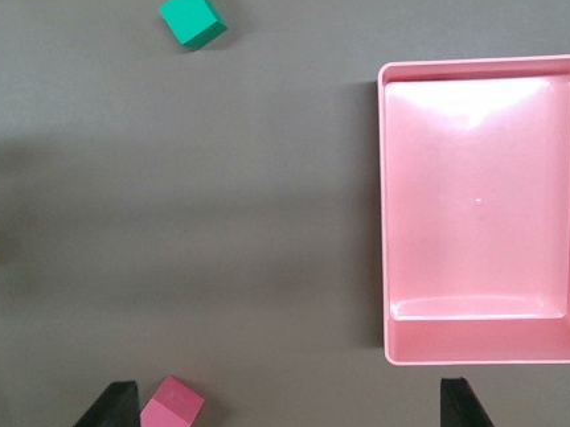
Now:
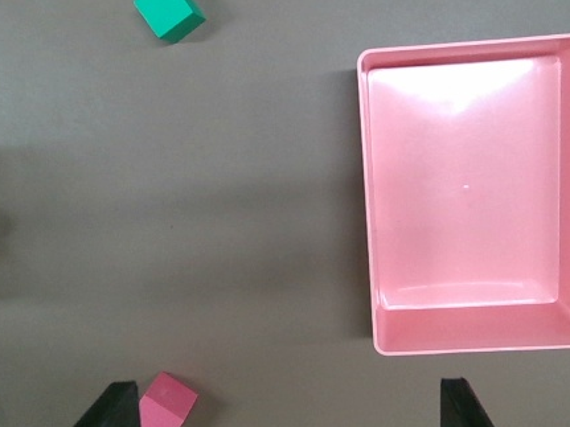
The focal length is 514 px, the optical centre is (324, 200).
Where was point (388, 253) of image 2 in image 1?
[399, 263]
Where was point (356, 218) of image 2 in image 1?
[369, 228]
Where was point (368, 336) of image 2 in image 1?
[378, 346]
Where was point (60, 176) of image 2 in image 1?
[76, 177]
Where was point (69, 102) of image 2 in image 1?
[89, 105]
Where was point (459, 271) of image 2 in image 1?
[469, 284]
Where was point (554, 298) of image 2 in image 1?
[563, 313]
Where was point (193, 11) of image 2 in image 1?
[217, 19]
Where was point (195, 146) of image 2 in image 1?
[211, 152]
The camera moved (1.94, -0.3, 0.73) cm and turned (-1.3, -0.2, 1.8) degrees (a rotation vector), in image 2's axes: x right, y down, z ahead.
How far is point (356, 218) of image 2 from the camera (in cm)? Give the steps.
Same point in image 1: (369, 228)
Lens distortion: small
With the camera's turn undone = (369, 228) rotated by (1.3, 0.2, -1.8) degrees = (371, 215)
Parallax in x = 371 − 356 = 15 px
Pixels from centre = 371 − 324 = 47 px
Depth = (focal length × move right − pixels from centre × move ahead) ÷ parallax = (514 × 1.94 − 47 × 0.73) ÷ 15 = (997.16 − 34.31) ÷ 15 = 962.85 ÷ 15 = 64.2 cm
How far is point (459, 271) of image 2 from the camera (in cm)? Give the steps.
Same point in image 1: (469, 284)
Lens distortion: small
With the camera's turn undone = (469, 284) rotated by (1.3, 0.2, -1.8) degrees = (473, 268)
Parallax in x = 473 − 459 = 14 px
Pixels from centre = 473 − 324 = 149 px
Depth = (focal length × move right − pixels from centre × move ahead) ÷ parallax = (514 × 1.94 − 149 × 0.73) ÷ 14 = (997.16 − 108.77) ÷ 14 = 888.39 ÷ 14 = 63.5 cm
